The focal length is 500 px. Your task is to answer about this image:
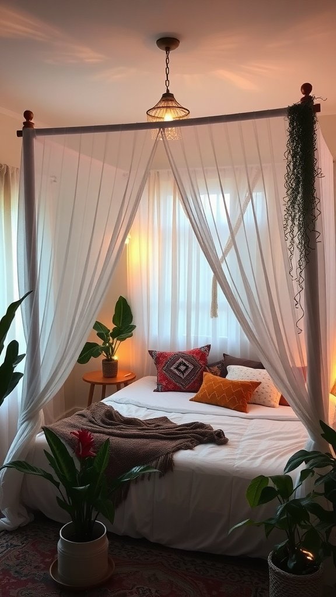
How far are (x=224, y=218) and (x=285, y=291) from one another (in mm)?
803

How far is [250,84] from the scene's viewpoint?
3.45 metres

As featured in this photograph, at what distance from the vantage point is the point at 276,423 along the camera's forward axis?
3443 millimetres

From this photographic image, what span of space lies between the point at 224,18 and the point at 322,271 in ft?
4.49

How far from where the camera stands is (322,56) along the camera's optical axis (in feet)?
9.82

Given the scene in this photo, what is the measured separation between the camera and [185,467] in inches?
109

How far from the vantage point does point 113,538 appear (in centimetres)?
289

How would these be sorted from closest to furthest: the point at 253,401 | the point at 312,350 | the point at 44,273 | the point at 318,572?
the point at 318,572 → the point at 312,350 → the point at 44,273 → the point at 253,401

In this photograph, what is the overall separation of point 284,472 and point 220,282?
102 centimetres

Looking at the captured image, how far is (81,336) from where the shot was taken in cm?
301

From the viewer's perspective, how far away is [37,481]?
3.03 metres

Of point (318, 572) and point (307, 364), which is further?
point (307, 364)

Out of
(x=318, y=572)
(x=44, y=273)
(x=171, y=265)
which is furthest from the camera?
(x=171, y=265)

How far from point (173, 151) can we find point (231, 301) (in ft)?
2.97

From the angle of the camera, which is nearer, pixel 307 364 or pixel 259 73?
pixel 307 364

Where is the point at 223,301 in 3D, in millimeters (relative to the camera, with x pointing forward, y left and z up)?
(4574, -505, -29)

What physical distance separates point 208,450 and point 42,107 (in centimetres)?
286

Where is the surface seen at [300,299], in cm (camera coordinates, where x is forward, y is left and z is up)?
(260, -69, -1)

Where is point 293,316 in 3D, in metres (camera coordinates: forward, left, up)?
(2.59, -0.65, -0.10)

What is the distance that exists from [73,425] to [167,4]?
2481 millimetres

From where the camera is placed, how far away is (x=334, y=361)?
3490mm

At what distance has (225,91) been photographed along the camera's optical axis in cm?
360

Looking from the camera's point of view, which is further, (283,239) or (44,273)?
(44,273)
